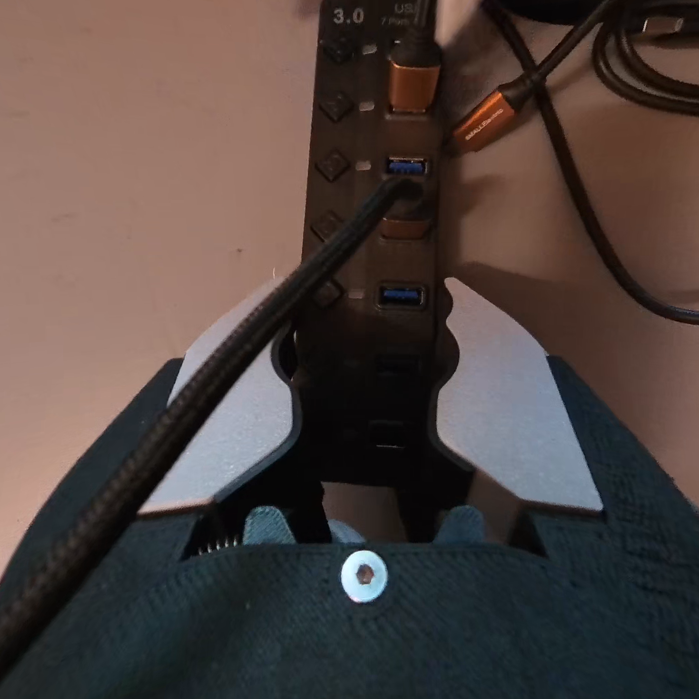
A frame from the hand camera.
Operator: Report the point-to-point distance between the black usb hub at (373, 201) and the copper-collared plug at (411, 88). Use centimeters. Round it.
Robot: 4 centimeters
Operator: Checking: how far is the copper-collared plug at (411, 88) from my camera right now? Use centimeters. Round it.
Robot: 11 centimeters
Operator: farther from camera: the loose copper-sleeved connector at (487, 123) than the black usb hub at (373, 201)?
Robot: Yes
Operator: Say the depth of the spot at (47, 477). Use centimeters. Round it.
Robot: 15 centimeters
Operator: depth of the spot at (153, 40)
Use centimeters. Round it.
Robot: 15 centimeters
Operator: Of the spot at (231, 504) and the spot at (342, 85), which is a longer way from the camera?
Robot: The spot at (342, 85)
